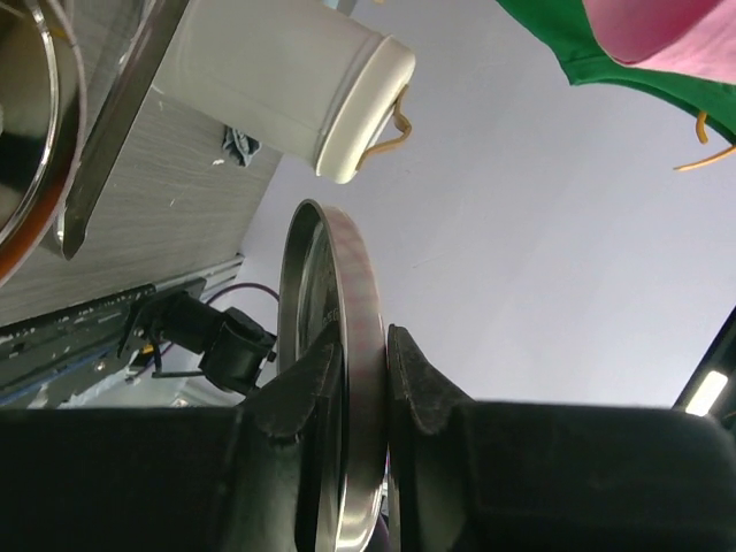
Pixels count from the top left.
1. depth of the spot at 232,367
About 543 mm from the camera.
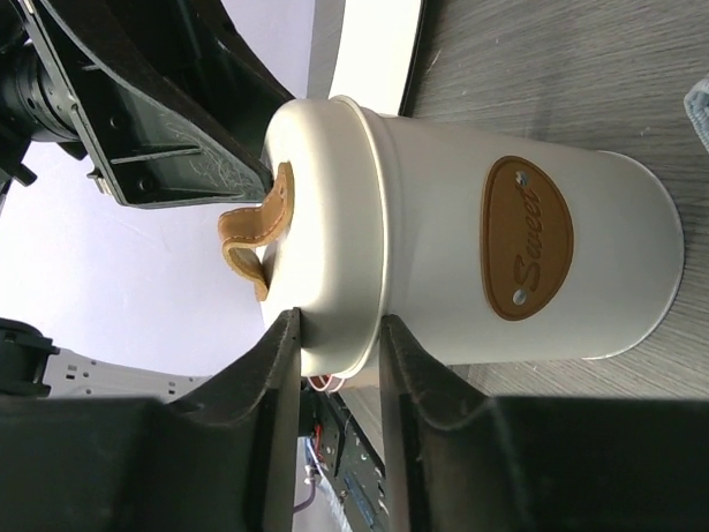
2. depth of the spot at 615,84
About 220 mm from the camera.
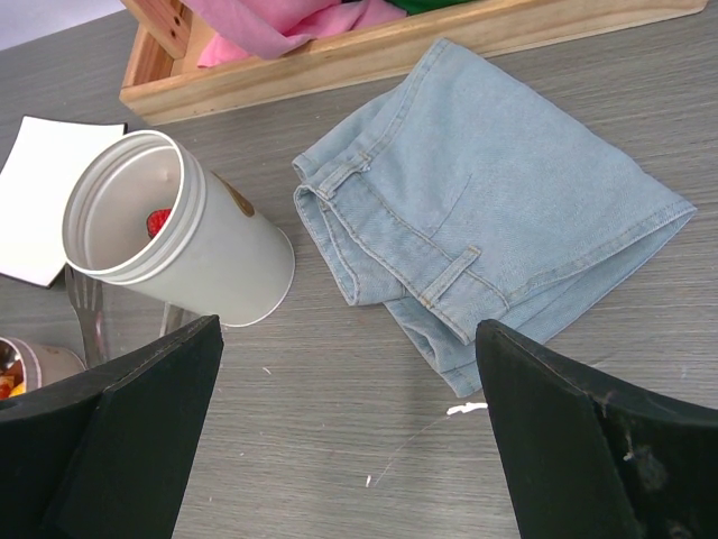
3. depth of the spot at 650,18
About 363 mm from the camera.
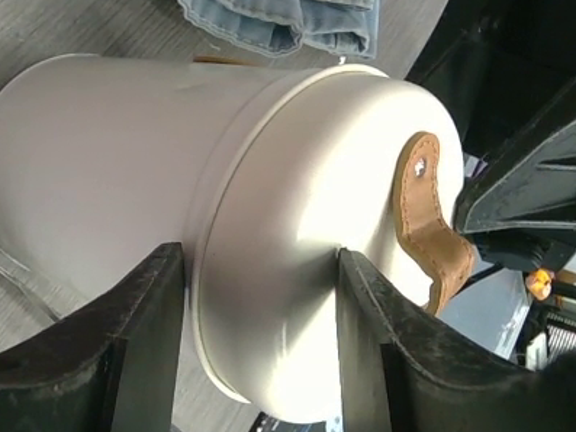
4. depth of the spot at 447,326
About 95 mm from the camera.
